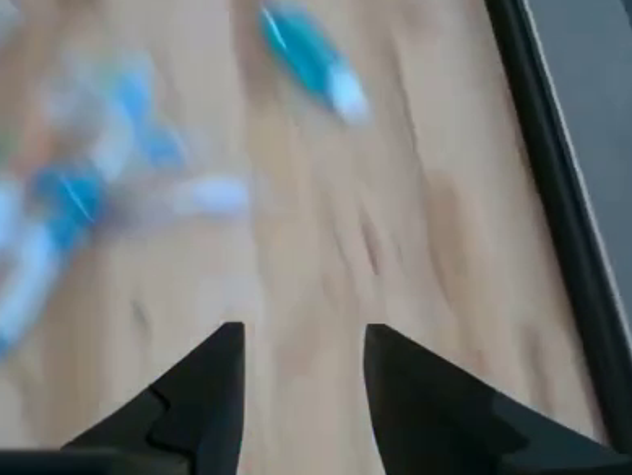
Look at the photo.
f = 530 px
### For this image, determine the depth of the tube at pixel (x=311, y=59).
about 38.3 cm

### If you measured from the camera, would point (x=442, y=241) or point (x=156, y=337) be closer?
point (x=156, y=337)

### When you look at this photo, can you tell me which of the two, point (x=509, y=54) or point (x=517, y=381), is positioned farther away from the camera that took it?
point (x=509, y=54)

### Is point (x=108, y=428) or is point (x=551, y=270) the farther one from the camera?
point (x=551, y=270)

